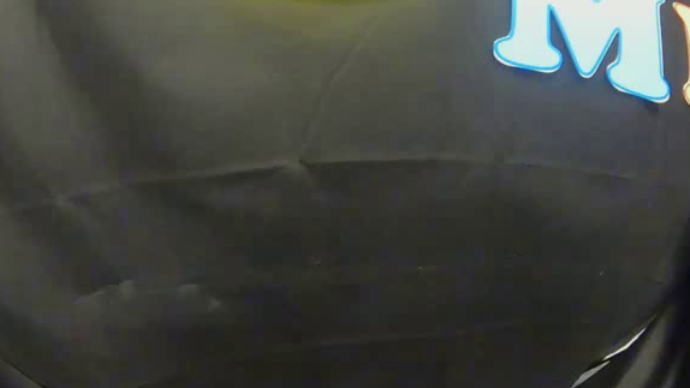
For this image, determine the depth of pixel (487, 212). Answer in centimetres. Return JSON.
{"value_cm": 61.8}
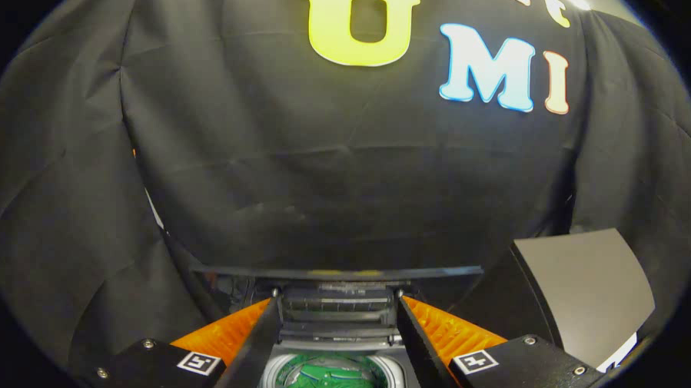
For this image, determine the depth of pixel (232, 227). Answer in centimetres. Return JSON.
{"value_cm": 72.5}
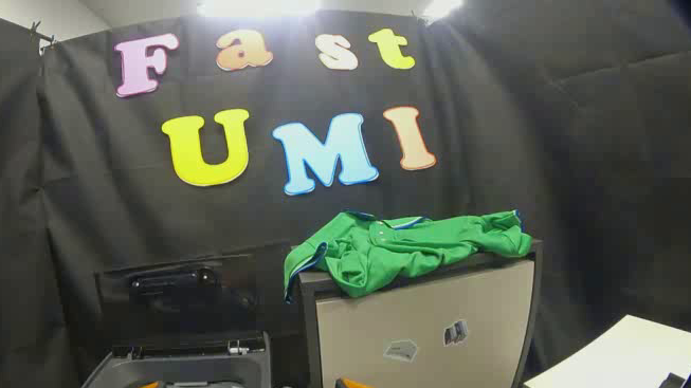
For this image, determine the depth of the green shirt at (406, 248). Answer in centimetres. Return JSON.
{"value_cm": 44.5}
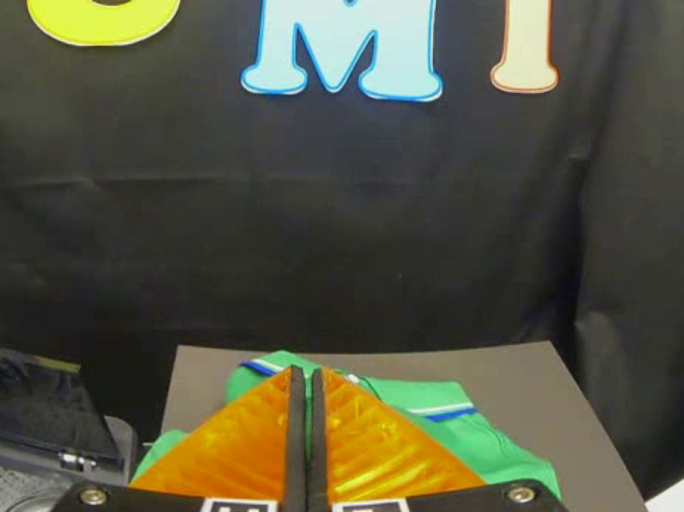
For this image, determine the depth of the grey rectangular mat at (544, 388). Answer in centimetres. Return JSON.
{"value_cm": 41.5}
